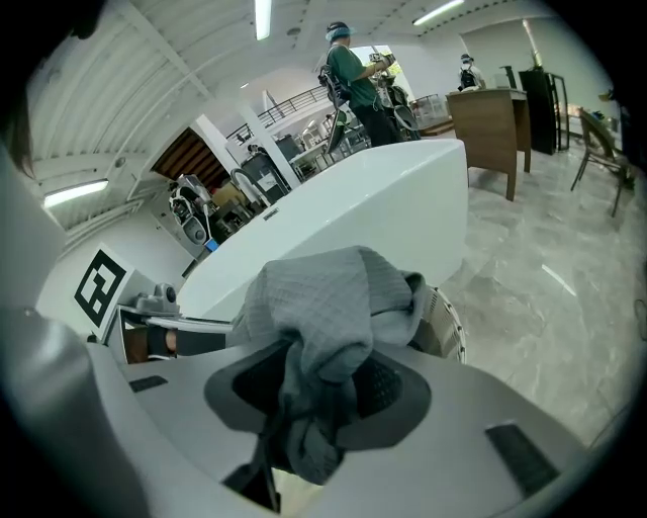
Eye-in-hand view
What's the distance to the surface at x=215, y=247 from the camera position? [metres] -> 0.885 m
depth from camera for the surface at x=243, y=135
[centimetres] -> 594.2 cm
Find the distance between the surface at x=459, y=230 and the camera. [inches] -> 16.7 in
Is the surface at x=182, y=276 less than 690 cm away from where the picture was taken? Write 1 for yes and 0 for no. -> 1
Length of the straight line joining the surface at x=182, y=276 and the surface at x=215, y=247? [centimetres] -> 354.8 cm
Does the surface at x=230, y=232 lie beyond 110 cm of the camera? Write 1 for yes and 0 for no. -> 1
